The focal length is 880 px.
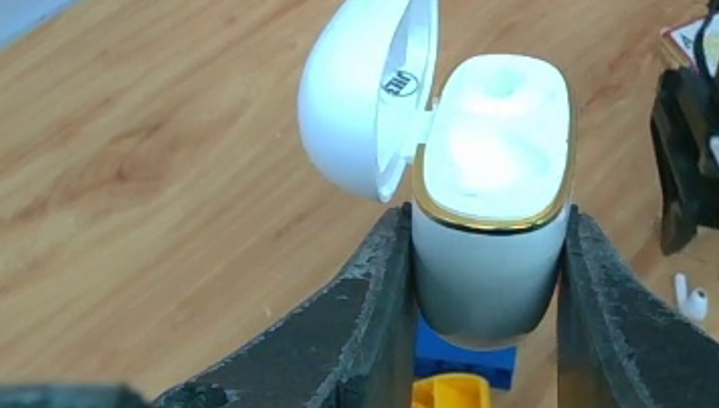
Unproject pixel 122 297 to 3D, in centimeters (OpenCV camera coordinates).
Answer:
(-13.4, 5.3, 54.1)

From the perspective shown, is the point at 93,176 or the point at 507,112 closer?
the point at 507,112

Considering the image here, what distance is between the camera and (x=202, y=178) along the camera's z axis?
58.1 cm

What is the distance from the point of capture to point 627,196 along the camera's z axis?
1.786ft

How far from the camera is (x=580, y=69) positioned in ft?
1.97

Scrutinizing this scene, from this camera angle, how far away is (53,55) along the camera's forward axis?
2.129ft

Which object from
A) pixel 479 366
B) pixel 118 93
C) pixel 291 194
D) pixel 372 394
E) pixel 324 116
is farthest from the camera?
pixel 118 93

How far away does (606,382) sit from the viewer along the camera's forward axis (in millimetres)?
83

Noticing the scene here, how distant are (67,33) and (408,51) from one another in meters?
0.58

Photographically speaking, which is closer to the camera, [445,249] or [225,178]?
[445,249]

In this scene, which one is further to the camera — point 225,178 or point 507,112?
point 225,178

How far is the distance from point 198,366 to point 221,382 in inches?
17.45

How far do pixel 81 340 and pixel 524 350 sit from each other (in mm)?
250

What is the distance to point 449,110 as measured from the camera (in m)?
0.13

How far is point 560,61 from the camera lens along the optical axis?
1.993 ft

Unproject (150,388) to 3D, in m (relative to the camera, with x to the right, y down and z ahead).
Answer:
(-0.111, 0.099, 0.510)

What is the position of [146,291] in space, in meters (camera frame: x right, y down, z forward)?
(-0.121, 0.050, 0.542)

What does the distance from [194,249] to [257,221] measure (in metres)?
0.04

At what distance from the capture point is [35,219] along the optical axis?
22.67 inches

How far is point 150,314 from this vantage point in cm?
53.4

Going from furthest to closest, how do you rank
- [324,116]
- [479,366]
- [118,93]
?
[118,93]
[479,366]
[324,116]

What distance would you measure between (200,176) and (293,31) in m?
0.13

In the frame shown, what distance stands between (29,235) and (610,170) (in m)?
0.36
